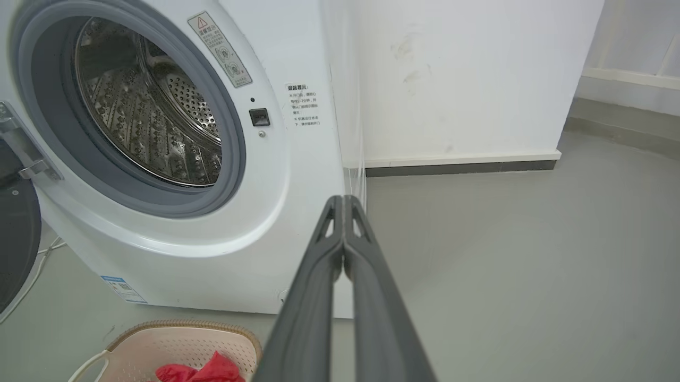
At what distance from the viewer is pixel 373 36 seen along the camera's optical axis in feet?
2.498

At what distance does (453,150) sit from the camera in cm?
93.6

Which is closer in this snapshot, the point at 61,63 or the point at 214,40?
the point at 214,40

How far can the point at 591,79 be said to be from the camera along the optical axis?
1.046m

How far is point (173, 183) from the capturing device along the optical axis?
53.0 centimetres

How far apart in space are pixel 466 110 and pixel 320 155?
2.326 ft

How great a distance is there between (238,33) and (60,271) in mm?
1092

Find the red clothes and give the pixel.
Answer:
(193, 374)

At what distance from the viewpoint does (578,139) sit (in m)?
1.050

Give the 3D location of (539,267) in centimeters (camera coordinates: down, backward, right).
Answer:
(19.6, -62.7, 49.3)

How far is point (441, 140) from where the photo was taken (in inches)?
36.28

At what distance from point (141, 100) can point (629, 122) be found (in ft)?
5.597

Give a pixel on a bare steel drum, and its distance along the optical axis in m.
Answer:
(149,121), 0.660 m

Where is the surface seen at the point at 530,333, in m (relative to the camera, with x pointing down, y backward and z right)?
(0.295, -0.513, 0.389)

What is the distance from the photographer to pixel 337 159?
1.089 feet

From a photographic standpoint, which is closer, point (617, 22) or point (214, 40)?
point (214, 40)

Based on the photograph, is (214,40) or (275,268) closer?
(214,40)

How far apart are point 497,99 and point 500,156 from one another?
210 mm

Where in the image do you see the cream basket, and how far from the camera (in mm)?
[159, 345], 491 mm

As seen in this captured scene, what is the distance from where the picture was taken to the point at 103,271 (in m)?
0.578
